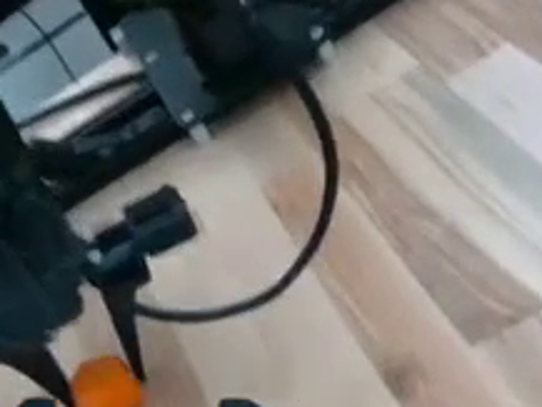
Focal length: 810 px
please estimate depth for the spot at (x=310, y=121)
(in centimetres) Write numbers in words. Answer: Fifty-nine centimetres
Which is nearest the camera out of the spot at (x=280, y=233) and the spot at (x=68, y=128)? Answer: The spot at (x=280, y=233)
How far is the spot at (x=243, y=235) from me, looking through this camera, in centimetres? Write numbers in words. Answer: Fifty-four centimetres
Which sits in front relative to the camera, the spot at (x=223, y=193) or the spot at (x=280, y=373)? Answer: The spot at (x=280, y=373)
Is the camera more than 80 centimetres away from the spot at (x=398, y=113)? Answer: No
